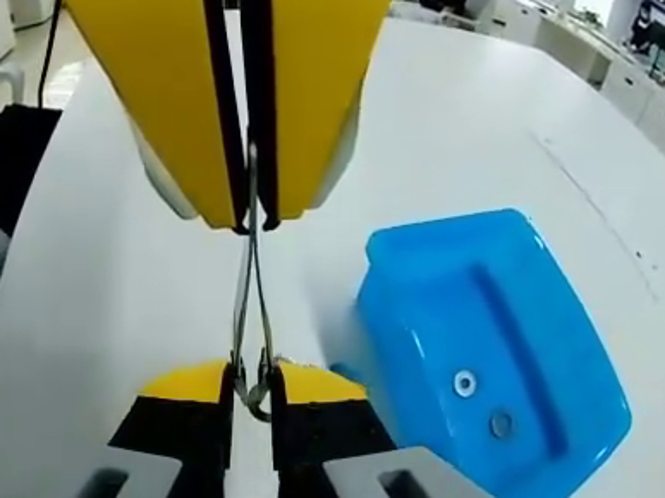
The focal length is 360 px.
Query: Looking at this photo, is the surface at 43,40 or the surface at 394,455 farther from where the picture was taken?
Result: surface at 43,40
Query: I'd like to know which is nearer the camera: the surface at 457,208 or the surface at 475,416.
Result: surface at 475,416
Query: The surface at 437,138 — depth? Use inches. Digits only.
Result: 14.4
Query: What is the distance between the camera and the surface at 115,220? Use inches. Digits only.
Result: 8.7
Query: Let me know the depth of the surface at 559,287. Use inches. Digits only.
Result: 7.6
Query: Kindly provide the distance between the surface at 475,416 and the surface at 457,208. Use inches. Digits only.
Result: 6.8
